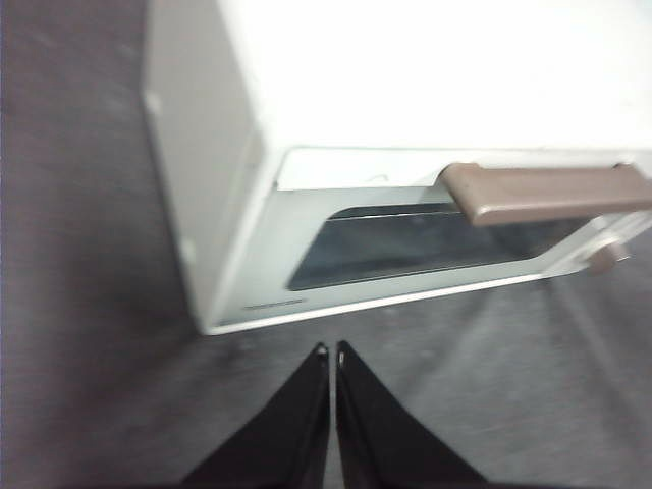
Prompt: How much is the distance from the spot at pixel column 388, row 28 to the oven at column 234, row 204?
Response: 10.3cm

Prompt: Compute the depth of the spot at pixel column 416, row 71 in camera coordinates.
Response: 19.4cm

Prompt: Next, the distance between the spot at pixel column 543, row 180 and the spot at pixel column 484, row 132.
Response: 4.2cm

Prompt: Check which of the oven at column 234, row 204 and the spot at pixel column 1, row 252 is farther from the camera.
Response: The spot at pixel column 1, row 252

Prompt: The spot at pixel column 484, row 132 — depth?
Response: 19.1cm

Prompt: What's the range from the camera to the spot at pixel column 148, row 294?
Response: 31.9cm

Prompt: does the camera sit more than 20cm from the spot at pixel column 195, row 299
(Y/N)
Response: Y

